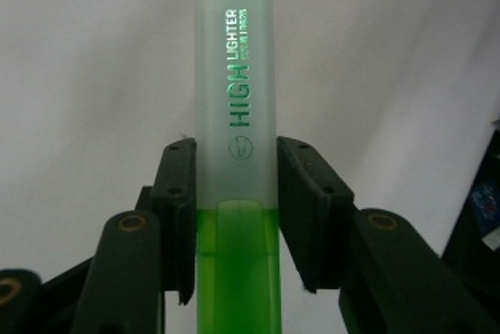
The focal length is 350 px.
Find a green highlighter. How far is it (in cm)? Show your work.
Position in the image: (237, 224)
Opposite edges: (199, 144), (274, 143)
Size in the image = √((274 − 199)² + (144 − 143)²) = 75 px
True size ≈ 1.9 cm
Depth = focal length × true size / size in the image = 350 × 1.9 / 75 = 8.9 cm
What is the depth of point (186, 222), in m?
0.07
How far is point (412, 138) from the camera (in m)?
0.20
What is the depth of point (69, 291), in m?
0.06
